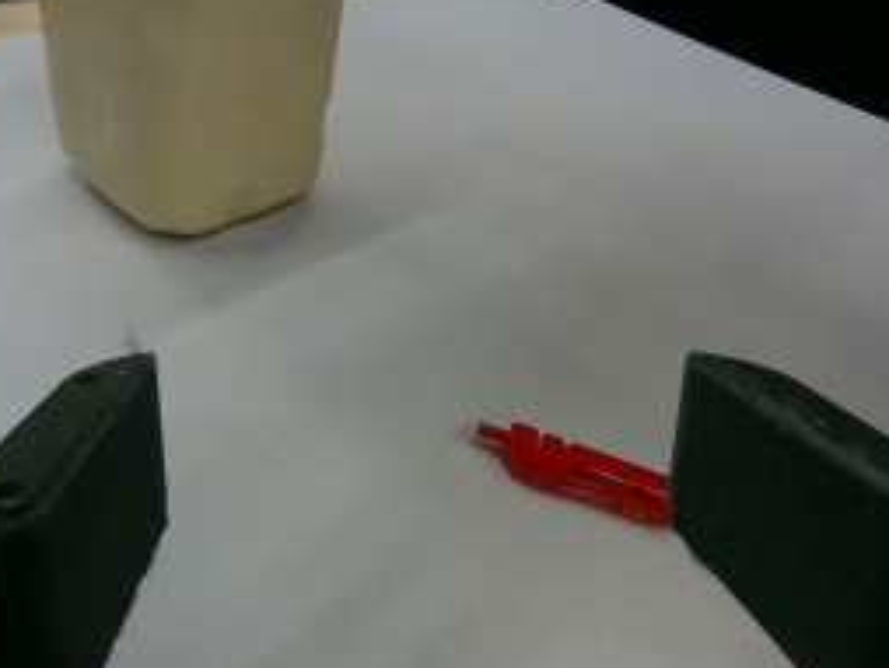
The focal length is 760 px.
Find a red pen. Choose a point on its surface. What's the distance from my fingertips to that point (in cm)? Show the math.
Where the fingertips would meet: pixel (421, 397), depth ≈ 11.4 cm
Red pen: pixel (572, 463), depth ≈ 21.7 cm
Ahead = object depth − fingertip depth = 21.7 − 11.4 = 10.3 cm
Right of the fingertips ≈ 5.2 cm
Down from the fingertips ≈ 2.6 cm
Straight-line distance = √(ahead² + right² + down²) = √(10.3² + 5.2² + 2.6²) = 11.8 cm
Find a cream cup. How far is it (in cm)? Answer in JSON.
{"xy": [194, 68], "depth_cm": 22.9}
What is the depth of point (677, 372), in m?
0.27
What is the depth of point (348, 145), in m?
0.36
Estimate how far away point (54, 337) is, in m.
0.24
